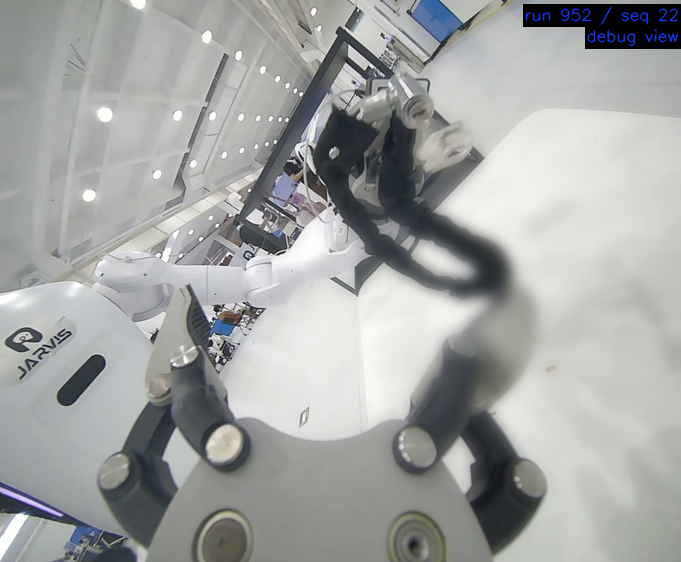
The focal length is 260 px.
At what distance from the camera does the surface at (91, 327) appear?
32.4 cm from the camera.
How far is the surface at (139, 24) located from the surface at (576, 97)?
approx 455.0 cm
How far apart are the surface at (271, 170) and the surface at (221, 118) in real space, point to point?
550.4 cm or so.
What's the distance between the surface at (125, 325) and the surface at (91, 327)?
roughly 5.0 cm
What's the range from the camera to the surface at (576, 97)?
About 127.0 cm from the camera.
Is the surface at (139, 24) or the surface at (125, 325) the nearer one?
The surface at (125, 325) is in front.
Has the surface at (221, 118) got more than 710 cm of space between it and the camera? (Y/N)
N
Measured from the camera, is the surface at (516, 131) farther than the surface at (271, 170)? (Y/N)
N
